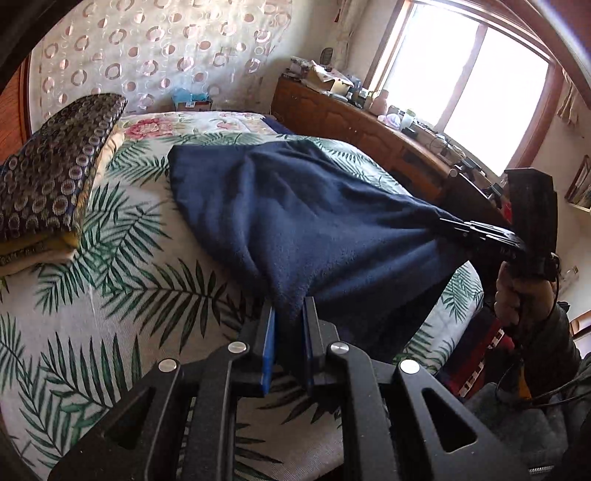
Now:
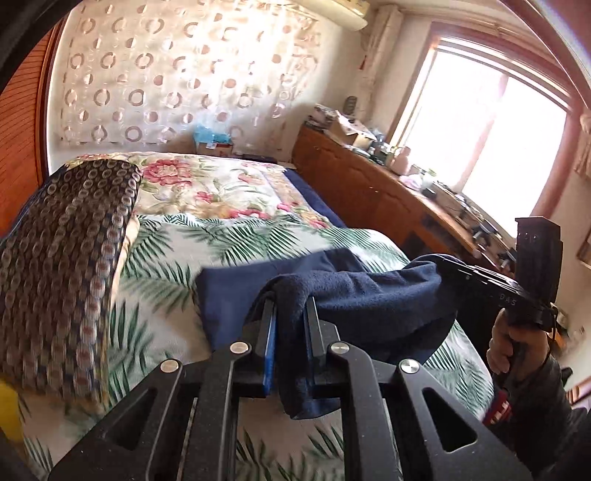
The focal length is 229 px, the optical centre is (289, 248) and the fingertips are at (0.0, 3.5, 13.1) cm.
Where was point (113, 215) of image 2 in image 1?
[100, 121]
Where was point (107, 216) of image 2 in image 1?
[95, 122]
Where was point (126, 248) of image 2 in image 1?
[111, 148]
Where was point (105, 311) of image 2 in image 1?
[87, 177]
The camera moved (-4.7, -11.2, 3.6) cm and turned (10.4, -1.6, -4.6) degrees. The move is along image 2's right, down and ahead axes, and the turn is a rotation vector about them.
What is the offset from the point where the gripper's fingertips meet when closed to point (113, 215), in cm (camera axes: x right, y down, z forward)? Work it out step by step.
In image 1: (100, 121)
Lens distortion: too large to triangulate
Depth by eye ≈ 17.8 cm
Right of the camera ≈ -17.9 cm
Down from the camera ≈ -3.4 cm
From the fingertips = (right, down, depth) - fingertips = (-17.9, -3.4, 17.8) - (0.0, 3.5, 13.1) = (-17.9, -6.9, 4.7) cm
Between the fingers? no
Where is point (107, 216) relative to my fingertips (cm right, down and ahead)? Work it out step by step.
In image 1: (95, 122)
Lens distortion: too large to triangulate
Depth by eye ≈ 17.3 cm
Right of the camera ≈ -18.3 cm
Down from the camera ≈ -3.3 cm
From the fingertips = (right, down, depth) - fingertips = (-18.3, -3.3, 17.3) - (0.0, 3.5, 13.1) = (-18.3, -6.8, 4.2) cm
Between the fingers? no
